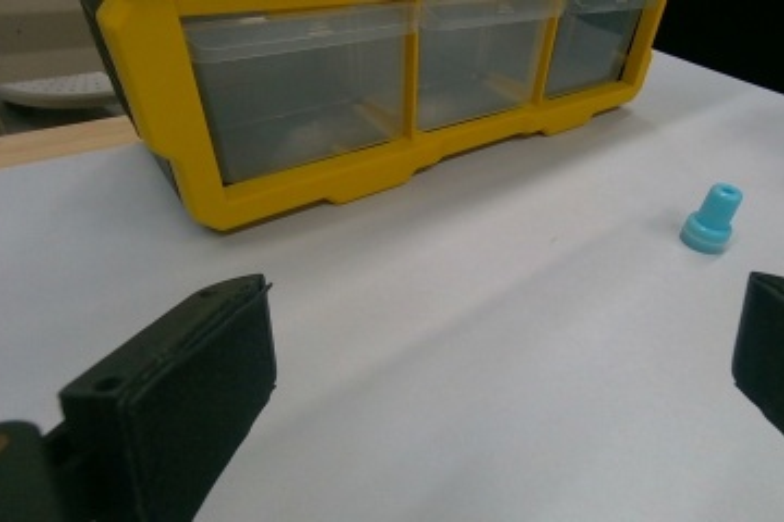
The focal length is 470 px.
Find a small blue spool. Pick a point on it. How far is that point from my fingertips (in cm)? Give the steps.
Where the fingertips would meet: pixel (493, 292), depth ~ 11.4 cm
Small blue spool: pixel (708, 225), depth ~ 27.7 cm
Forward = object depth - fingertip depth = 27.7 - 11.4 = 16.3 cm
Right of the fingertips ~ 14.1 cm
Down from the fingertips ~ -2.9 cm
Straight-line distance = sqrt(forward**2 + right**2 + down**2) = sqrt(16.3**2 + 14.1**2 + (-2.9)**2) = 21.7 cm
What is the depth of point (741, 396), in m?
0.20
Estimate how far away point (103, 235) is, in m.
0.24
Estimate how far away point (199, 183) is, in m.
0.22
